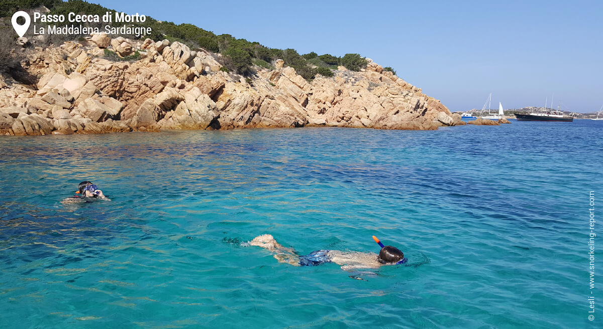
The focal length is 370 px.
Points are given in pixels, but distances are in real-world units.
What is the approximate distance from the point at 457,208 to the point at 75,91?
31.0m

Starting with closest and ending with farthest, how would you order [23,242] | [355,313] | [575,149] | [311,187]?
[355,313] → [23,242] → [311,187] → [575,149]

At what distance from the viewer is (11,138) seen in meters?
24.2

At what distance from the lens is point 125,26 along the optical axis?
42531 mm

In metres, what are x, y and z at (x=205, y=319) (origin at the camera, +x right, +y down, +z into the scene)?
(-1.40, 2.25, 5.32)

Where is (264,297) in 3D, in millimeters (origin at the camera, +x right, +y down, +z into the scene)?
(-605, 2168, 5988)

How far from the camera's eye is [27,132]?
85.8 ft

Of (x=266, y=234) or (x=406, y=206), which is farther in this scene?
(x=406, y=206)

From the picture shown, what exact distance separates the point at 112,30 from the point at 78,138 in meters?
21.8

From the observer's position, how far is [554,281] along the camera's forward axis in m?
6.65

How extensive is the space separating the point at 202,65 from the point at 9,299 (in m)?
38.3

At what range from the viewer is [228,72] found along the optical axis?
45.9 m

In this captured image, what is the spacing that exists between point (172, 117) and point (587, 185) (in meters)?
32.0

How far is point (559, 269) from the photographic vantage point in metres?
7.11

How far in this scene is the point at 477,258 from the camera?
765 cm

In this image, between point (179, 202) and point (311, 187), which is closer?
point (179, 202)

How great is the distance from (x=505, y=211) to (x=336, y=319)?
8055mm

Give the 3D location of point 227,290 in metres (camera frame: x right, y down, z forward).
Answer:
(-1.25, 2.12, 6.18)

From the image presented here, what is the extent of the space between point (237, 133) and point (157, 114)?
764cm

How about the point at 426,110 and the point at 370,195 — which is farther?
the point at 426,110

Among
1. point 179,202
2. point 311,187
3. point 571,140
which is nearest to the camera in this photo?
point 179,202

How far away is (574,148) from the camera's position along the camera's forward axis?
31.1 meters

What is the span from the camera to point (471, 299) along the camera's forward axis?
6027 mm
